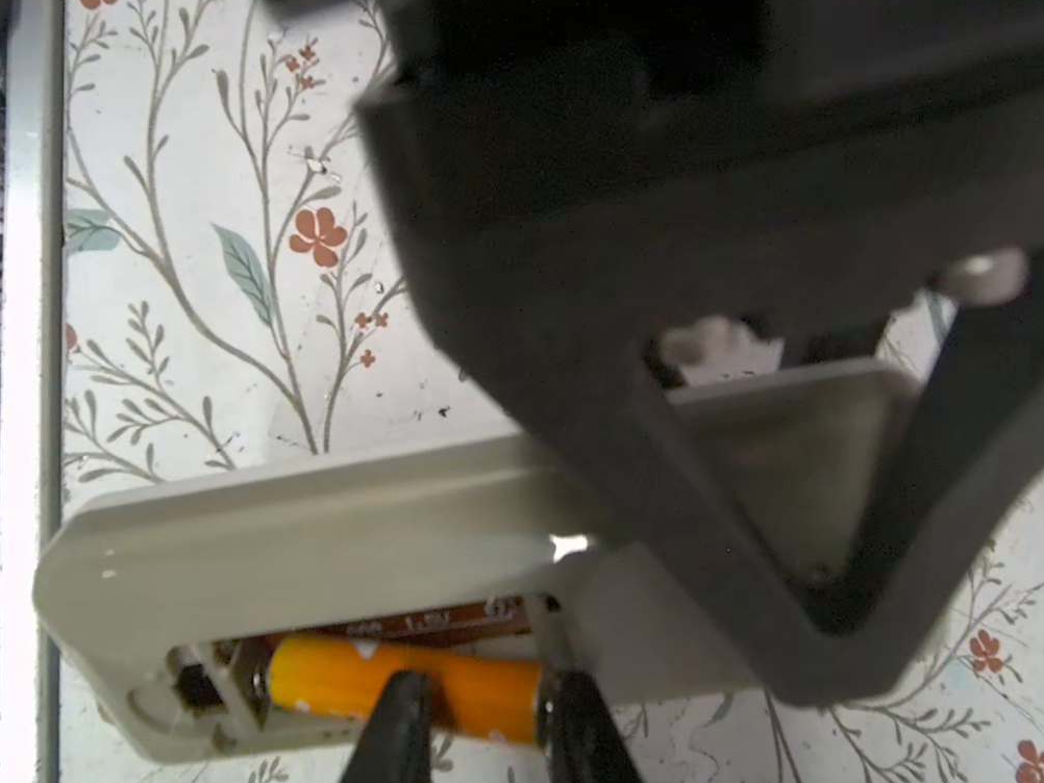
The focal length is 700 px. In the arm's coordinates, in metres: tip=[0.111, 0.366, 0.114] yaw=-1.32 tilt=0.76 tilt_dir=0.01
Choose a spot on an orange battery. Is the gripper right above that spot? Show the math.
Orange battery: pixel (474, 686)
Where the gripper would land: (482, 711)
Error right in the picture ≈ -0.001 m
Error up in the picture ≈ 0.003 m
Picture right, in the arm's axes = (cos(yaw), sin(yaw)) = (cos(-1.32), sin(-1.32)) = (0.248, -0.969)
Picture up, in the arm's axes = (-sin(yaw), cos(yaw)) = (0.969, 0.248)
Move = error right × picture right + error up × picture up = -0.001 × (0.248, -0.969) + 0.003 × (0.969, 0.248) = (0.003, 0.002) m
Goal = tip + move = (0.111, 0.366) + (0.003, 0.002) = (0.114, 0.368) m
Length of the move = √(0.003² + 0.002²) = 0.004 m
Lined up (within 0.02 m)? 0.004 < 0.02, so yes
